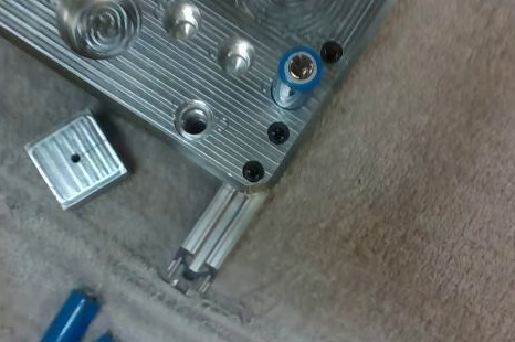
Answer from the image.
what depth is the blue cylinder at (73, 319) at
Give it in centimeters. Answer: 36.7 cm
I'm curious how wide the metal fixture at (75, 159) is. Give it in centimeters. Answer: 3.9 cm
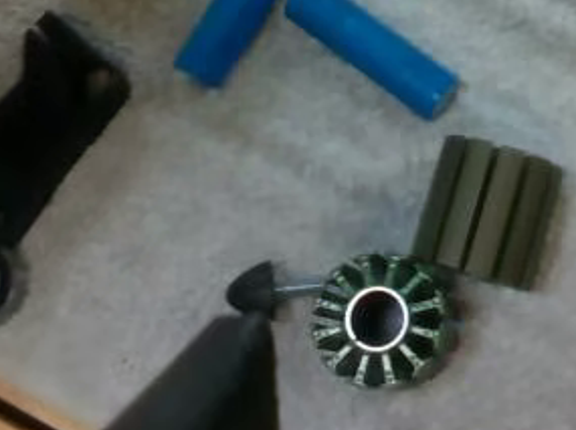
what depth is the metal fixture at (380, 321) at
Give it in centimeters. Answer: 36.9 cm
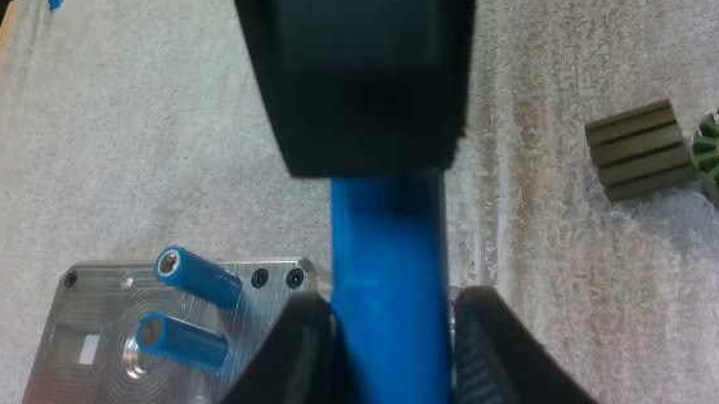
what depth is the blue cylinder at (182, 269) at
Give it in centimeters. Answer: 37.3 cm
